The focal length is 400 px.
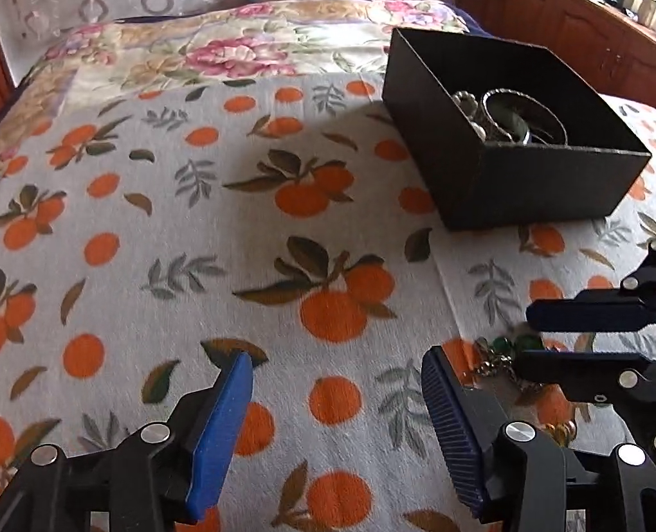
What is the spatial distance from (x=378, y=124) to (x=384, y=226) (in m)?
0.088

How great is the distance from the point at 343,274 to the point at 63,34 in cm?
215.1

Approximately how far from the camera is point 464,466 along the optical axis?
0.076 meters

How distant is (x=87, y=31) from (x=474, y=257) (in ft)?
4.431

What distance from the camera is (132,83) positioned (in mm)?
822

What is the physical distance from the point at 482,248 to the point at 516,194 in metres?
0.032

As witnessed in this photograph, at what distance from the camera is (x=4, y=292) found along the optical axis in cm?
15.6

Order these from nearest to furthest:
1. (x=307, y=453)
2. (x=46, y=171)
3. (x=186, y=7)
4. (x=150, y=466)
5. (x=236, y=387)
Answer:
1. (x=150, y=466)
2. (x=236, y=387)
3. (x=307, y=453)
4. (x=46, y=171)
5. (x=186, y=7)

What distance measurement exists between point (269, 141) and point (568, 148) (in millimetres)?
165

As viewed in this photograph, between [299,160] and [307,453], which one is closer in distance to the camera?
[307,453]

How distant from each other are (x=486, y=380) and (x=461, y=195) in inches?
3.28

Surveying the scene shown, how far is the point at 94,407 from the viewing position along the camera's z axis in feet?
0.431

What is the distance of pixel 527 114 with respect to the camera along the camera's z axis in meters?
0.224

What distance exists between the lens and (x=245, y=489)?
121 mm

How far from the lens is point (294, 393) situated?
0.470ft

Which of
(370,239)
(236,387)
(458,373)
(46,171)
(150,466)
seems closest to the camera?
(150,466)

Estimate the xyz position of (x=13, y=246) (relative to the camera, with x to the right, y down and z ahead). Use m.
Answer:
(-0.179, -0.010, 0.172)

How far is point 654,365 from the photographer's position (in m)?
0.101

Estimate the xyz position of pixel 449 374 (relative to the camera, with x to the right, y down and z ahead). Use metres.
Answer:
(0.032, 0.029, 0.100)

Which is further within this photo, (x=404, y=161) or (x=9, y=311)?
(x=404, y=161)

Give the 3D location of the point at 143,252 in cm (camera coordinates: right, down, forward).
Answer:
(-8.8, -0.6, 17.5)

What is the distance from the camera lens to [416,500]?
12.1cm

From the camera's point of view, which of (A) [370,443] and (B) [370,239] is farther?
(B) [370,239]
